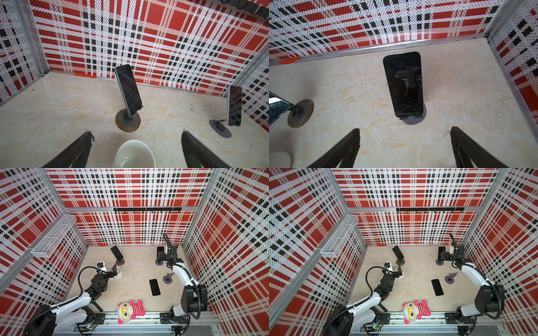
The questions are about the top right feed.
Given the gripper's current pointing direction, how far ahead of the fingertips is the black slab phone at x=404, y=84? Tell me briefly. The black slab phone at x=404, y=84: 4.3 inches.
